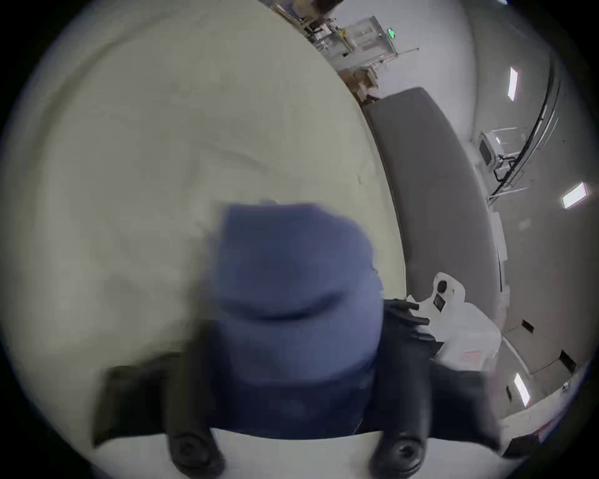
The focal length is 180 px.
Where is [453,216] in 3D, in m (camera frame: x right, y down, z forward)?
(0.727, -0.111, 0.626)

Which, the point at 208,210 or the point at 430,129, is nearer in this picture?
the point at 208,210

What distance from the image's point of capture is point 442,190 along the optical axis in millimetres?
665

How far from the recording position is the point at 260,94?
167 mm

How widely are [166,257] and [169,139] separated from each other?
80mm

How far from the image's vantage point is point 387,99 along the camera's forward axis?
865 millimetres

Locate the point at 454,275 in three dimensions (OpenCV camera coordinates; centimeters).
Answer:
(71.0, 16.0, 60.0)

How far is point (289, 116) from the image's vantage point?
0.209 m

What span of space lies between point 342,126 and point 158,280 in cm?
50.4

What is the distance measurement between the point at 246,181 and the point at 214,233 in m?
0.053

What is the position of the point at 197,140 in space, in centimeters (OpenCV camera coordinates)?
(-7.6, -7.4, 10.4)

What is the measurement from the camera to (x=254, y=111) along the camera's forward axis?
155 mm

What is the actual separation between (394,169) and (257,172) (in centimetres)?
95.1

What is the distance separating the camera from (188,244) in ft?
0.311

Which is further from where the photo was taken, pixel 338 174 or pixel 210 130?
pixel 338 174

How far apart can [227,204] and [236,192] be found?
13mm

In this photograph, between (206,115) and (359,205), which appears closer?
(206,115)

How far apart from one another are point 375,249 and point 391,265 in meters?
0.182

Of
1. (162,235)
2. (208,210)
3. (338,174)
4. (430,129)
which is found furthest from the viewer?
(430,129)

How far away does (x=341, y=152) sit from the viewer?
0.342 metres

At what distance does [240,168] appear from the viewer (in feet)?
0.438

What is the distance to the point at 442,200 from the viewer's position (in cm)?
66.5

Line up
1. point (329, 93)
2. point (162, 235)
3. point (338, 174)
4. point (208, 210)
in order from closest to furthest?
point (162, 235) → point (208, 210) → point (338, 174) → point (329, 93)
